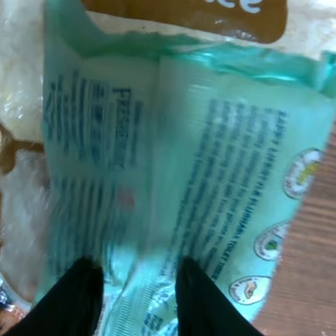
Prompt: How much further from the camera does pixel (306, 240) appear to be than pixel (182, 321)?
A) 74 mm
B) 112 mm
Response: A) 74 mm

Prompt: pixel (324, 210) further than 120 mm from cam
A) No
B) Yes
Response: B) Yes

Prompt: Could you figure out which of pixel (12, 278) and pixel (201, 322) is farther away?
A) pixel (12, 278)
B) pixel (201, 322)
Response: A) pixel (12, 278)

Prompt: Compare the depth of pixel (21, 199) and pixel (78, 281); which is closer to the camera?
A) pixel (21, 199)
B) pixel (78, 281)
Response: B) pixel (78, 281)

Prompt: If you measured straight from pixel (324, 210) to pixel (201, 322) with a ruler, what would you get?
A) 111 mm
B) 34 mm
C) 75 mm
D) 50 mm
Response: A) 111 mm

